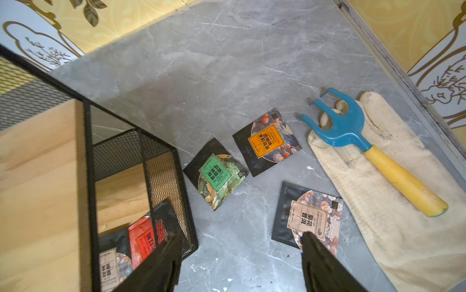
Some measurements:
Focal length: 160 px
Would the test x > width / 2 evaluate to true for the yellow handle? -> yes
If you push the yellow handle sideways from its right side, as seen from the camera, does it move away from the gripper or toward the gripper? -> toward the gripper
